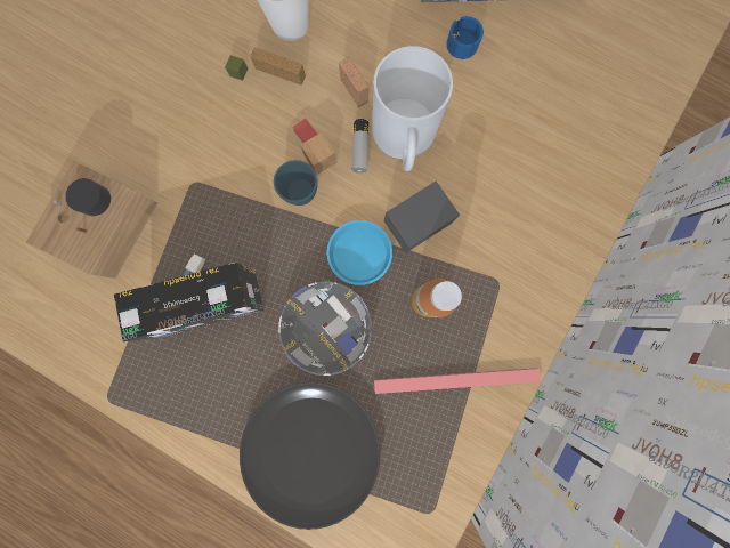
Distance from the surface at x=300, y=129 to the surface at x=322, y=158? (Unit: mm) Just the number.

63

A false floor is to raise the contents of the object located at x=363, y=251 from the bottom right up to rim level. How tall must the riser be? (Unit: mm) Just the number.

11

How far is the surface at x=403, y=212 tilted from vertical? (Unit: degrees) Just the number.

90

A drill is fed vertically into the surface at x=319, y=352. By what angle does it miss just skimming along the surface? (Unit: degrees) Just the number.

90

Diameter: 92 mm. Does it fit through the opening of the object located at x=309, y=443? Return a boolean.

true

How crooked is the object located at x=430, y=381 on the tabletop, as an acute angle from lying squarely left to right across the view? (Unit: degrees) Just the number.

4

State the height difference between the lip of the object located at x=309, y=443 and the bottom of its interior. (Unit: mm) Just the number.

13

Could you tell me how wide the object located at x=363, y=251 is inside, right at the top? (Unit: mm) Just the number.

81

